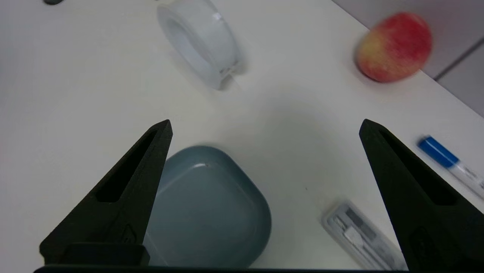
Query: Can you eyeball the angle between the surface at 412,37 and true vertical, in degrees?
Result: 63
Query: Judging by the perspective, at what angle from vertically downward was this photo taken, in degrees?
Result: 23
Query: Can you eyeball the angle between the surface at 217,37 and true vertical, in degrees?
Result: 36
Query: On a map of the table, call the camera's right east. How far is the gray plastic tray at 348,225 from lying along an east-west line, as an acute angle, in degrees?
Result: 47
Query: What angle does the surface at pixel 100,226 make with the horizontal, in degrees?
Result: 37
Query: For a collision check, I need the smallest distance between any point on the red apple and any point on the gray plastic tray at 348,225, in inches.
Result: 6.2
